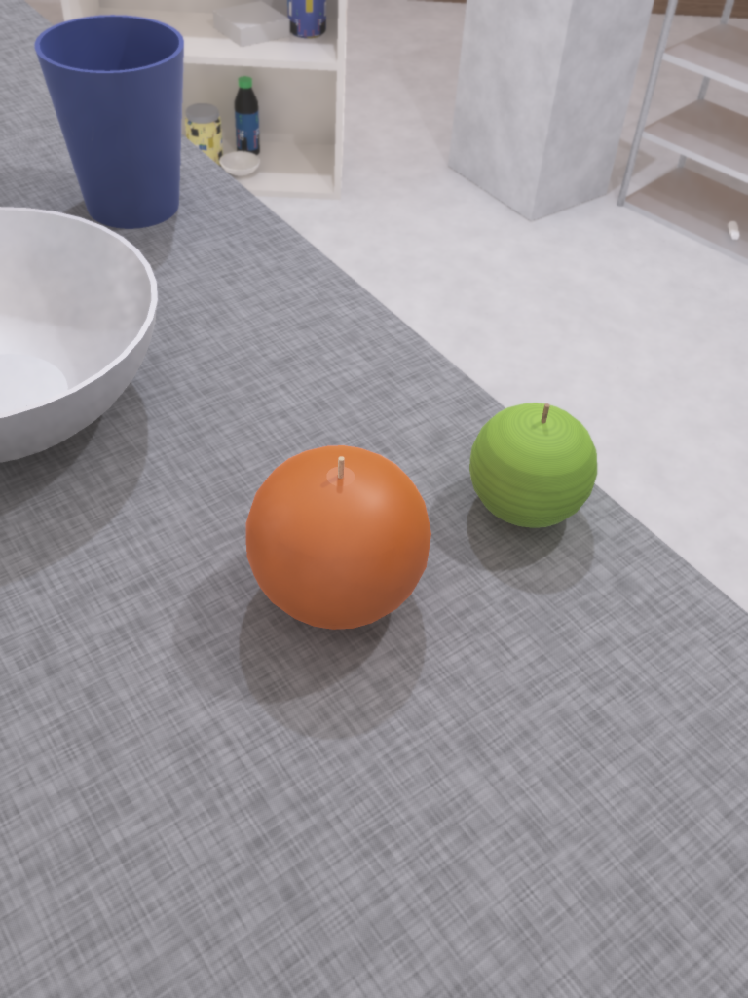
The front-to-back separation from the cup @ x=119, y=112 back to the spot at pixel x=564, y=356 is 44.7 inches.
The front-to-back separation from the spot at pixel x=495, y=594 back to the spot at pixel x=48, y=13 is 87.9 inches.
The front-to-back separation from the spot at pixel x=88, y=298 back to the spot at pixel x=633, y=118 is 73.2 inches.
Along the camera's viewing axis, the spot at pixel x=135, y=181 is 24.6 inches out.
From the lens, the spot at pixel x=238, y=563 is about 17.9 inches away.
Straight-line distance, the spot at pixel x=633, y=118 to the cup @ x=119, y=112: 83.6 inches.
